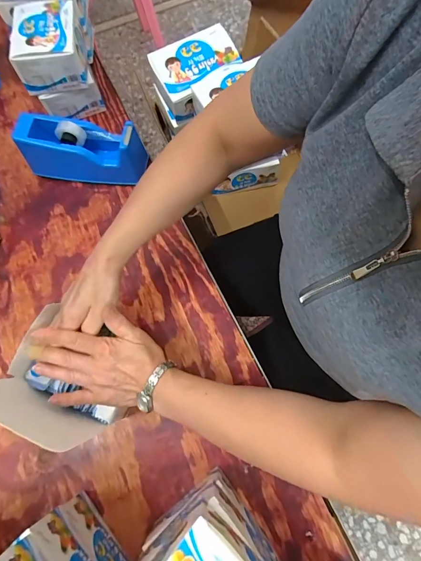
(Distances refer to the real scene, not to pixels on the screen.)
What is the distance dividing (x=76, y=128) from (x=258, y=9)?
2.221ft

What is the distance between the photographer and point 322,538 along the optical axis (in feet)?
1.50

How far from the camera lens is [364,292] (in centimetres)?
24.6

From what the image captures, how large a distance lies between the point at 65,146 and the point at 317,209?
45.1cm

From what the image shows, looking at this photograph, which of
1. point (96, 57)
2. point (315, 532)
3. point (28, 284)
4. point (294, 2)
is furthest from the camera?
point (294, 2)

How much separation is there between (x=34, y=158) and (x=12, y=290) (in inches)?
9.09

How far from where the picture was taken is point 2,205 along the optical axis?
61.1 centimetres

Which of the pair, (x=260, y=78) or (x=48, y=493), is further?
(x=48, y=493)

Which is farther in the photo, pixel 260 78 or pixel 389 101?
pixel 260 78

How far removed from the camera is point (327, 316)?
0.28 m

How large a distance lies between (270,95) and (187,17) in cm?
191.4

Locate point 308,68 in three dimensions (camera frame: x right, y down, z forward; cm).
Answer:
(7.3, -15.9, 23.8)

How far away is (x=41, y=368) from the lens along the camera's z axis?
41.9 cm

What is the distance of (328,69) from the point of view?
226 millimetres

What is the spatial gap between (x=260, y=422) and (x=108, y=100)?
66.9 centimetres

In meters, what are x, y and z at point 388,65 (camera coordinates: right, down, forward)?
(0.109, -0.133, 0.196)

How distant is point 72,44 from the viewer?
54.5cm

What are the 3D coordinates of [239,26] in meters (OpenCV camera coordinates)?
(0.150, -1.313, 1.614)

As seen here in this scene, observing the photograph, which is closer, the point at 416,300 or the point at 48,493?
the point at 416,300

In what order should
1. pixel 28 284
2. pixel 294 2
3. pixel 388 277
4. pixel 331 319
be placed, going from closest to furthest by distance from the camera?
pixel 388 277 → pixel 331 319 → pixel 28 284 → pixel 294 2

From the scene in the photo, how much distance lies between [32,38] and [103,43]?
1491 millimetres

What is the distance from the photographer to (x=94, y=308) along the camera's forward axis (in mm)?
401

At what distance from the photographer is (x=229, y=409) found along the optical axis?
0.36 metres
